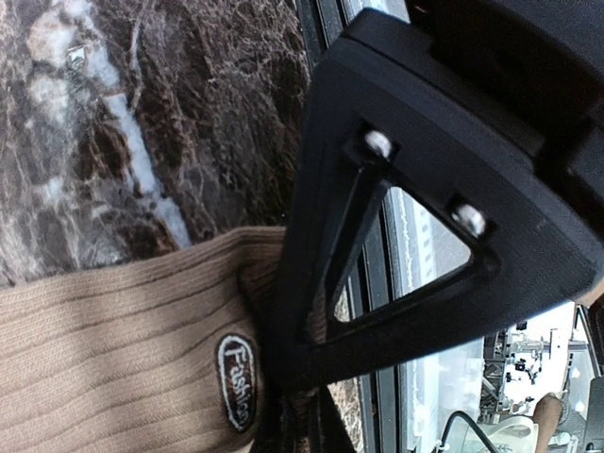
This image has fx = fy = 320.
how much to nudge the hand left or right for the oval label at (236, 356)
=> Left by 1.7 cm.
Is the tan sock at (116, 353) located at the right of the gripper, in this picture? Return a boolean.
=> False
